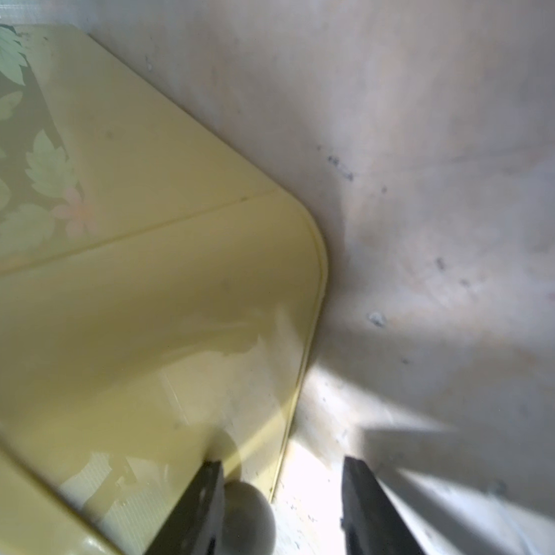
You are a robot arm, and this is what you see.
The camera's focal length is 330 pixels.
In which direction and by how much should the end effector translate sideways to align with the grey knob at (248,525) (inches)?
0.3 in left
